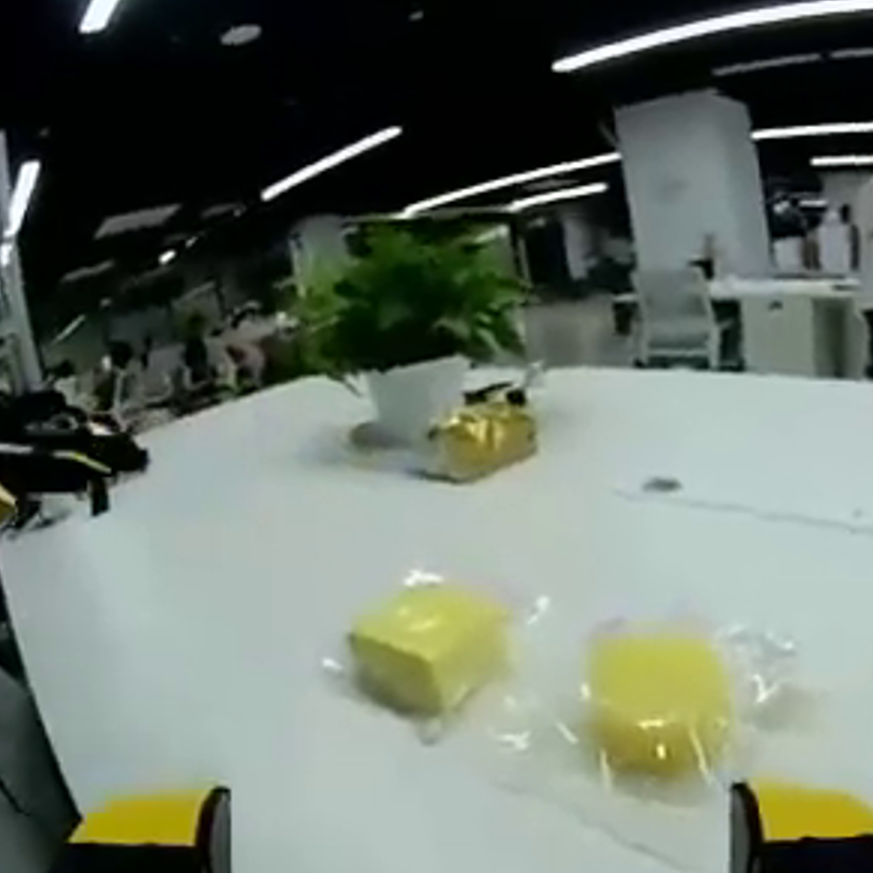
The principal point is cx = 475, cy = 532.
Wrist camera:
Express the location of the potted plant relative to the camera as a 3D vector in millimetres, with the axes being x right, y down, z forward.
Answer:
(-76, -291, 862)
